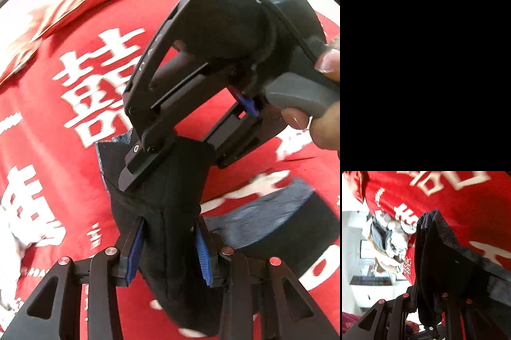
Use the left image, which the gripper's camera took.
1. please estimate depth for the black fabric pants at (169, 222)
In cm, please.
The black fabric pants at (169, 222) appears at a camera distance of 9.7cm.
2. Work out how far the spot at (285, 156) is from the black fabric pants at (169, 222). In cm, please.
Taking depth into account, the spot at (285, 156) and the black fabric pants at (169, 222) are 41.1cm apart.
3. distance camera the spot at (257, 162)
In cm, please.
The distance between the lens and the spot at (257, 162) is 34.2cm.
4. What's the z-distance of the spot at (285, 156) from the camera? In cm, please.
The camera is separated from the spot at (285, 156) by 35.4cm.
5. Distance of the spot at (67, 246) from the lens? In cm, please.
The distance between the lens and the spot at (67, 246) is 38.5cm.
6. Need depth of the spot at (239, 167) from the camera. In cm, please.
Along the camera's viewing axis, the spot at (239, 167) is 33.8cm out.
